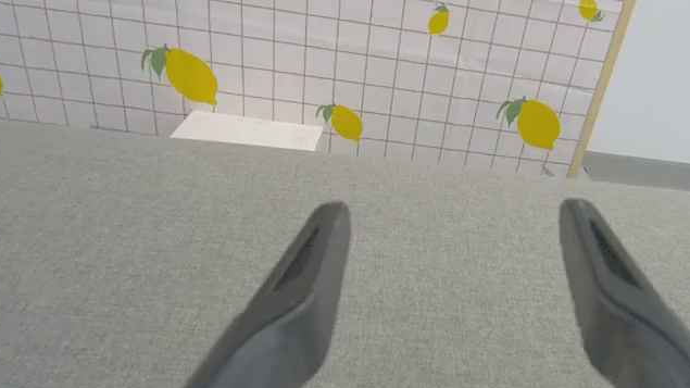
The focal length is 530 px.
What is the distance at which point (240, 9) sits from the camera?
85.9cm

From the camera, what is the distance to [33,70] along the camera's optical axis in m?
0.952

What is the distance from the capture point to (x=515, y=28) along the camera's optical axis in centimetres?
82.5

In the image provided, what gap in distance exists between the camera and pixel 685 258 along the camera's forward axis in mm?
328

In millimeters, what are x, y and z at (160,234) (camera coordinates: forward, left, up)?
(316, 102, -22)

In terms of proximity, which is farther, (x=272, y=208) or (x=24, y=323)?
(x=272, y=208)

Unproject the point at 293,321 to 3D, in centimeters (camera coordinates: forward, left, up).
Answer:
(8.5, 0.8, -2.0)

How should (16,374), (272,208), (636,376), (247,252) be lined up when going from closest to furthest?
(636,376) < (16,374) < (247,252) < (272,208)

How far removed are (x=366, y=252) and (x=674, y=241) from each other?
224mm

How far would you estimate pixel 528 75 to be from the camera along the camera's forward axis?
862mm

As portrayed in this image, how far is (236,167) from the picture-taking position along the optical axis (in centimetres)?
39.6

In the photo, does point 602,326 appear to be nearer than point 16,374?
Yes

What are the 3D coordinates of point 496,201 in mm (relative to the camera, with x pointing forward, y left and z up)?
(380, -111, -5)

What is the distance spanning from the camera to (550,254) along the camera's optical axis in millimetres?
321

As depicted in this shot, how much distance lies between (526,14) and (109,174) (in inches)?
26.73

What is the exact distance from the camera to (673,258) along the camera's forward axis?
0.327 meters

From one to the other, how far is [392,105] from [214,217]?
0.631 metres

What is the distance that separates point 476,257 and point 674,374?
251 mm

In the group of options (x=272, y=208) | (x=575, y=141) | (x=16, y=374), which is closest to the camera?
(x=16, y=374)

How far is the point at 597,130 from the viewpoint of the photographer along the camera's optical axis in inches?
42.38

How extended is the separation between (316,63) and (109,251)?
647 mm

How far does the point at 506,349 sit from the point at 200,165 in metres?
0.248

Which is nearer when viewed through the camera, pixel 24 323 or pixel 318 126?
pixel 24 323
